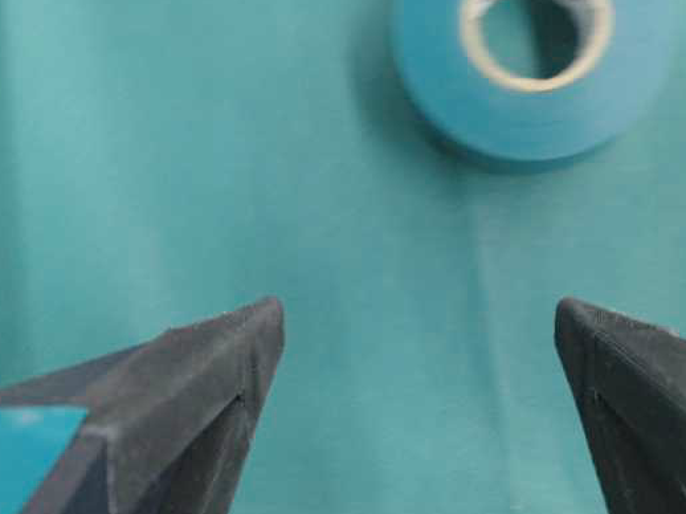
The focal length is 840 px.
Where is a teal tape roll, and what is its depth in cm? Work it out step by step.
Position in the image: (511, 118)
Endpoints: (399, 68), (665, 68)
Size in pixels = 665 - 399 = 266 px
Real size ≈ 6.7 cm
Depth = focal length · real size / size in pixels = 840 · 6.7 / 266 = 21.2 cm
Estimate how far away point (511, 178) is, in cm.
22.9
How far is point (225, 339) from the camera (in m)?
0.135
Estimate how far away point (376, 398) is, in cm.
22.4
